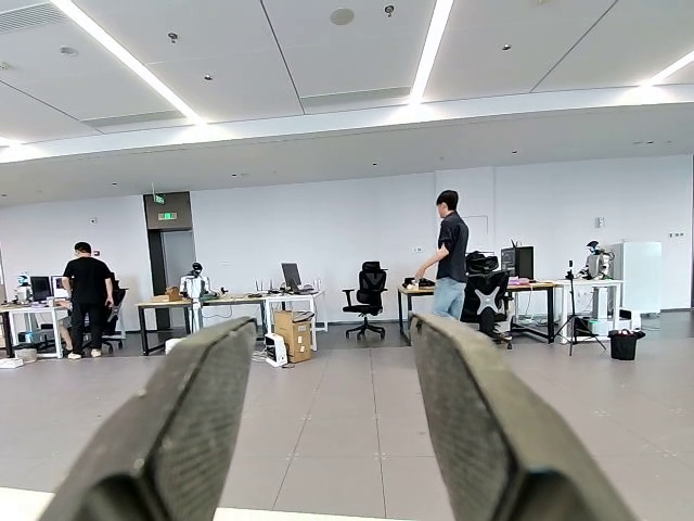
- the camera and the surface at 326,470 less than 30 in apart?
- no
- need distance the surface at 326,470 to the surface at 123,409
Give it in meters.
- 1.601 m
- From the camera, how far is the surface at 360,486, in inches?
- 53.2 in
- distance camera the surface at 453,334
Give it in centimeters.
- 7.3 cm
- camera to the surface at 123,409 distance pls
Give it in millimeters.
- 64 mm
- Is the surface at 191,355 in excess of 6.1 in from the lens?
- no
